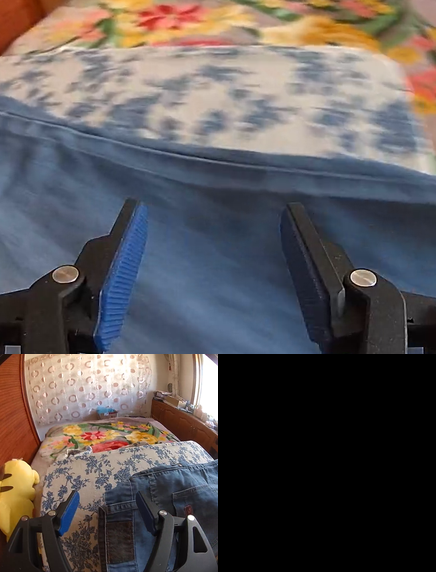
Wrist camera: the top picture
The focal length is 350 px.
hey which is further back, the spot at <30, 14> or the spot at <47, 189>
1: the spot at <47, 189>
2: the spot at <30, 14>
-> 2
hey which is further back, the spot at <203, 301> or the spot at <378, 26>
1: the spot at <378, 26>
2: the spot at <203, 301>
-> 1
hey which is further back, the spot at <141, 315> or the spot at <235, 64>
1: the spot at <235, 64>
2: the spot at <141, 315>
-> 1
So how far away from us is the spot at <417, 48> in this picture?
1: 19.4 centimetres
2: 76.2 centimetres
3: 30.6 centimetres
4: 48.3 centimetres
-> 2
